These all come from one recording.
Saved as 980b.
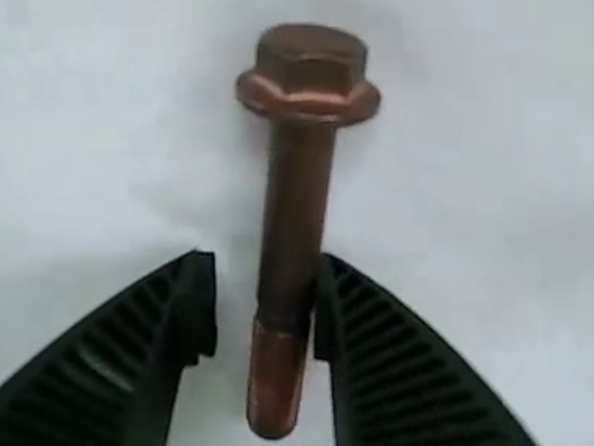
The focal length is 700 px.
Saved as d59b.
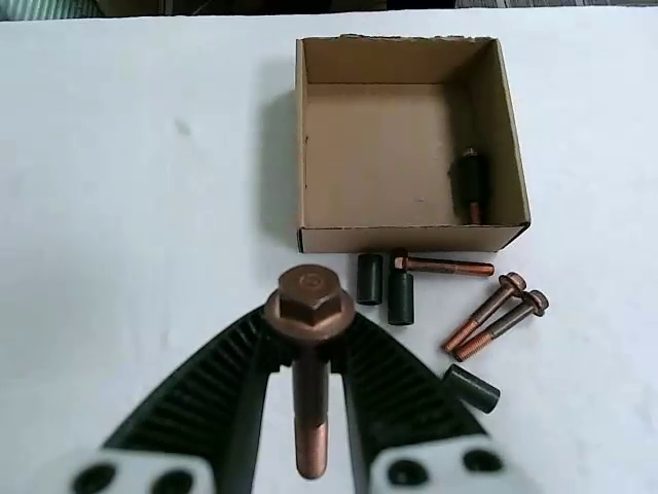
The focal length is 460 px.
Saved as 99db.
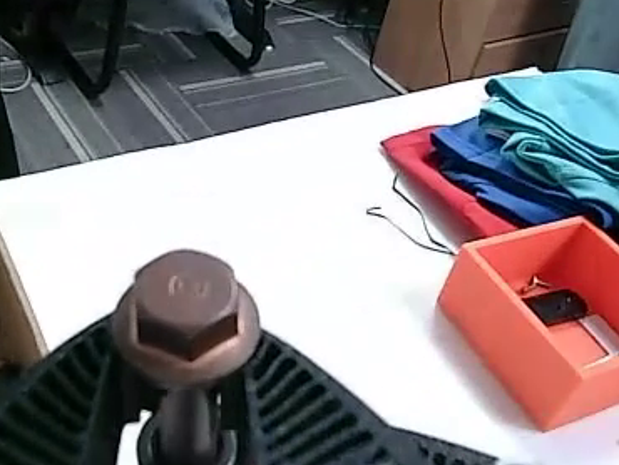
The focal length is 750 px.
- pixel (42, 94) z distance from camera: 164.9 centimetres
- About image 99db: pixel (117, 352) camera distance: 11.5 centimetres
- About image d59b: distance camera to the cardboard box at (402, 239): 33.2 centimetres
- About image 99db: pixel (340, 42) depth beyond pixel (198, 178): 156.0 centimetres
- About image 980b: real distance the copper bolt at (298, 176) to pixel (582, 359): 6.4 centimetres
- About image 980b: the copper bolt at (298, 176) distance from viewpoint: 11.2 centimetres
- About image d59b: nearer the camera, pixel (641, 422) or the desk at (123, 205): pixel (641, 422)
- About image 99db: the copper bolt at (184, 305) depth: 11.2 centimetres
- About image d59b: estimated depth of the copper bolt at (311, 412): 13.5 centimetres
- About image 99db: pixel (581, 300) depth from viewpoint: 50.2 centimetres
